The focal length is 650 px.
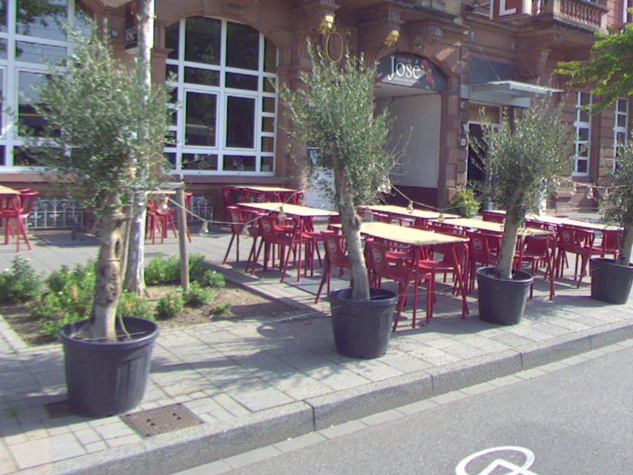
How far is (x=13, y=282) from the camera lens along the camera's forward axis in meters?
6.31

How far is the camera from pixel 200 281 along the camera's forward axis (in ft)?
23.5

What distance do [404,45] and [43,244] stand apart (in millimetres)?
8757

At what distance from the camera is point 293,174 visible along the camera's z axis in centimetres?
512

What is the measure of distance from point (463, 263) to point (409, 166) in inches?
385

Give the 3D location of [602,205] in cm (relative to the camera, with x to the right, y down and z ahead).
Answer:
(341, -36, 740)

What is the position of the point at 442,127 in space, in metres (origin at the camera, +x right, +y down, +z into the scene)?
(3.14, -2.61, 15.64)

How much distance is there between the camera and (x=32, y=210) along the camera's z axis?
34.1 ft

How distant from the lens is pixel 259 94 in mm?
12697

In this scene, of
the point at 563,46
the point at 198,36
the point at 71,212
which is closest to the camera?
the point at 71,212

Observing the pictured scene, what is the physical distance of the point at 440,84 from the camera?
49.7ft

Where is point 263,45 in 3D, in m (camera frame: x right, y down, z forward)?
(-1.01, -3.63, 12.64)

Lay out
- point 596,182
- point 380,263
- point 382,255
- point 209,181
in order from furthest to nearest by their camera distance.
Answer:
point 209,181, point 380,263, point 596,182, point 382,255

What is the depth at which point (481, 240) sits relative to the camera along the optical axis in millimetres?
6703

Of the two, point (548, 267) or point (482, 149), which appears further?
point (548, 267)

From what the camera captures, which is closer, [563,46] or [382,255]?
[382,255]

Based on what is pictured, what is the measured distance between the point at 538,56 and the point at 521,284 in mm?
10527

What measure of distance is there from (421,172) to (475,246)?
975 centimetres

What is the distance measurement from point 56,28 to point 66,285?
11823mm

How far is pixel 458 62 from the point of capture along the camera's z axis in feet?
50.0

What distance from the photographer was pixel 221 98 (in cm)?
1226

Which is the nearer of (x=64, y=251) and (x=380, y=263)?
(x=380, y=263)

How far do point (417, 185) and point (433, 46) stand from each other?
3.49 m
